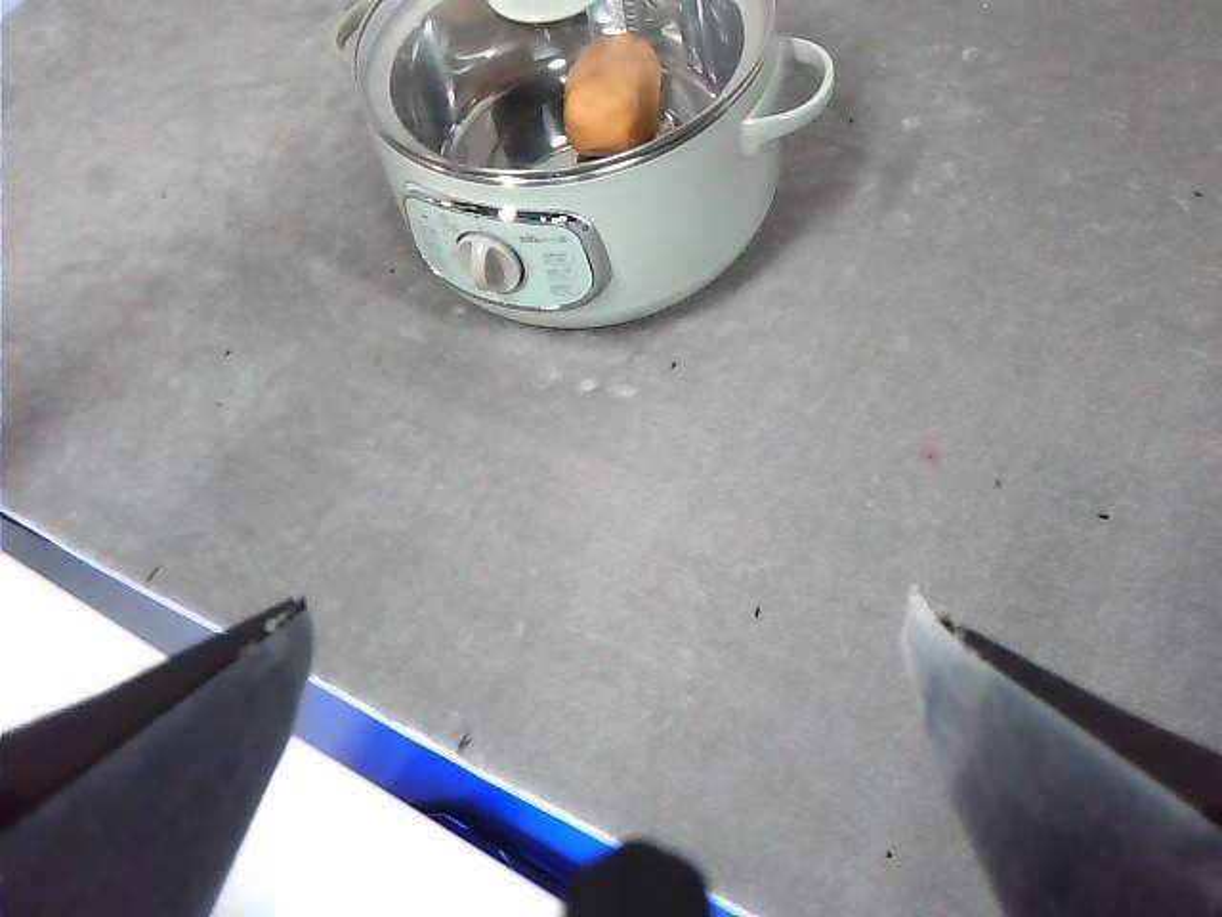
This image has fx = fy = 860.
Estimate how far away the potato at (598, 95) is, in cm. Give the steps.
Real size ≈ 5.7 cm
Edges: (566, 95), (659, 95)
Size in pixels = 659 − 566 = 93 px
Depth = focal length × real size / size in pixels = 860 × 5.7 / 93 = 52.7 cm
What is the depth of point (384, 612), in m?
0.469
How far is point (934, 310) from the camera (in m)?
0.522
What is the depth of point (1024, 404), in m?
0.483
